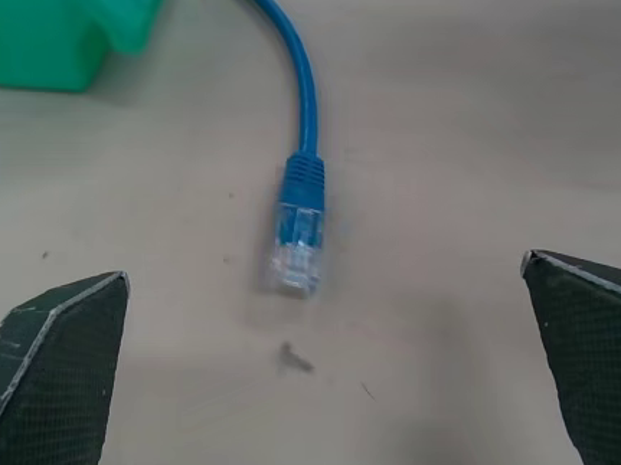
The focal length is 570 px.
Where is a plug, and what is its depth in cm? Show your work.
Location: (301, 199)
Edge pixels: (277, 222), (321, 225)
Size in pixels = sqrt((321 - 277)**2 + (225 - 222)**2) = 44 px
True size ~ 1.1 cm
Depth = focal length * true size / size in pixels = 570 * 1.1 / 44 = 14.2 cm
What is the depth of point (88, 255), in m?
0.13
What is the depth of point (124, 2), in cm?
14.8
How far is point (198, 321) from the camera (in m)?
0.12
